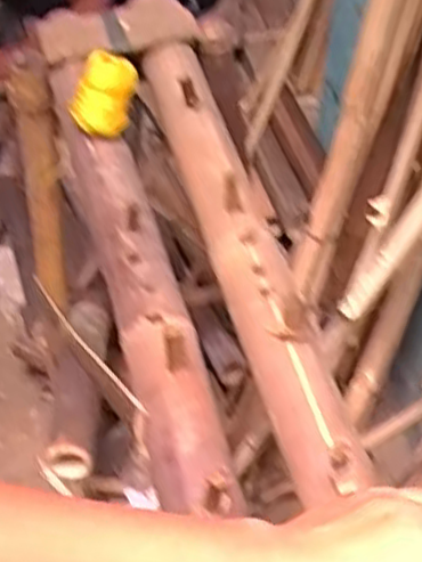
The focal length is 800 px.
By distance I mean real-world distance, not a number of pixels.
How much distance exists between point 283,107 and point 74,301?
91.3cm

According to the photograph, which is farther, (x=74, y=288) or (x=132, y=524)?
(x=74, y=288)

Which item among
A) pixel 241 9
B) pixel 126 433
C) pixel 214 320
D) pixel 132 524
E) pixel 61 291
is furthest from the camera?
pixel 241 9

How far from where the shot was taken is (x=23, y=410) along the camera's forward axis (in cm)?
175.6

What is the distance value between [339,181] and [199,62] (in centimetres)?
25.0

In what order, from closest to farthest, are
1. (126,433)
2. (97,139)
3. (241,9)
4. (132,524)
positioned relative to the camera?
1. (132,524)
2. (97,139)
3. (126,433)
4. (241,9)

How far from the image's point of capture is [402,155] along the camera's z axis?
115.4 cm

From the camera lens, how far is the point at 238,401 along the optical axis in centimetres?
164.0

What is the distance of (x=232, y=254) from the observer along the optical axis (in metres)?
0.834

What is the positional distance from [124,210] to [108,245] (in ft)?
0.132

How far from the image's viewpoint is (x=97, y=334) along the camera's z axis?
1423 mm

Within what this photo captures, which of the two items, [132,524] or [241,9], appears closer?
[132,524]

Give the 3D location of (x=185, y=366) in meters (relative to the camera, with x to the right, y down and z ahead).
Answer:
(-0.023, 0.076, 0.716)

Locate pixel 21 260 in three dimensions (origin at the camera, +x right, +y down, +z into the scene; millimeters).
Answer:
(-467, -51, 1959)

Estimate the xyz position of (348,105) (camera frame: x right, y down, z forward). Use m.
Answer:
(0.175, -0.224, 1.063)

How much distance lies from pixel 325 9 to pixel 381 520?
1.752 meters

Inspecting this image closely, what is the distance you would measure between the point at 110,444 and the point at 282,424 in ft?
2.891

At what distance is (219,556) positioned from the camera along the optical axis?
0.430 meters

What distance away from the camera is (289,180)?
219.2cm

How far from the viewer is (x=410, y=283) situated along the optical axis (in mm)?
1259

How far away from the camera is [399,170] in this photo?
1163mm

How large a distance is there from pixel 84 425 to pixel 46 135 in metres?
0.449

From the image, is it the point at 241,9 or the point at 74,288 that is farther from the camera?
the point at 241,9
